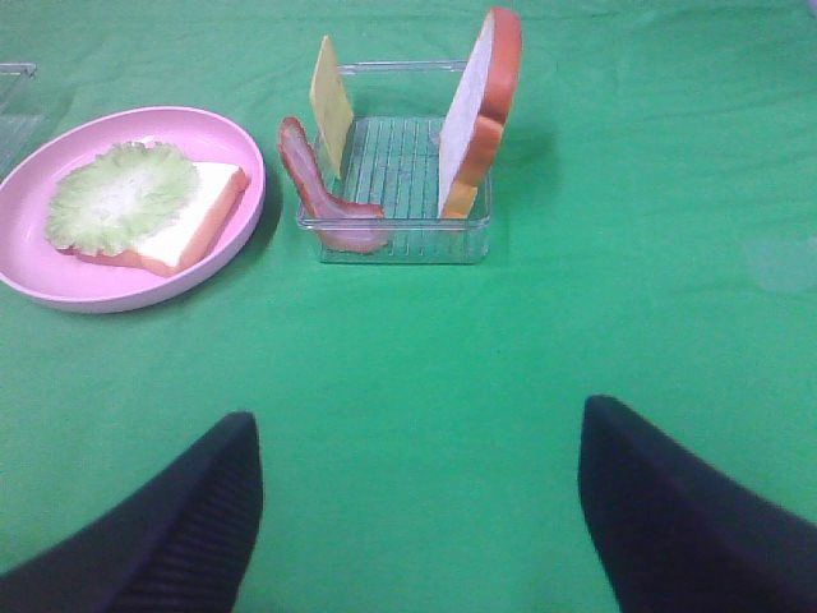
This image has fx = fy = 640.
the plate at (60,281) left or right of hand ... left
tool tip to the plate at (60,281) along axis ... 34.1 cm
